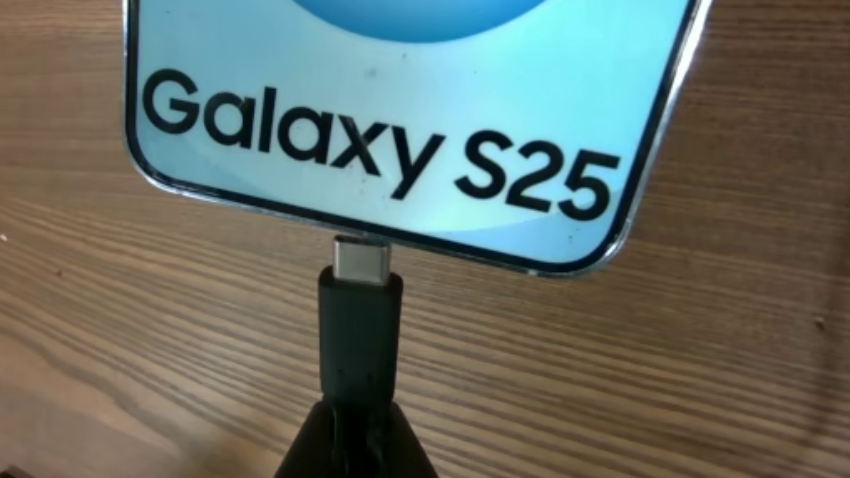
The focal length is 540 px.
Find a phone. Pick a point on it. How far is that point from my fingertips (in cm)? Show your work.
Where the fingertips would meet: pixel (356, 426), depth ≈ 9.5 cm
Phone: pixel (402, 84), depth ≈ 6.7 cm
Ahead = object depth − fingertip depth = 6.7 − 9.5 = -2.8 cm
Right of the fingertips ≈ 0.6 cm
Down from the fingertips ≈ -5.3 cm
Straight-line distance = √(ahead² + right² + down²) = √((-2.8)² + 0.6² + (-5.3)²) = 6.0 cm
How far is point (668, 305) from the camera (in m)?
0.22
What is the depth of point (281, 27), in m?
0.07
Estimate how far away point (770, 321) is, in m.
0.21
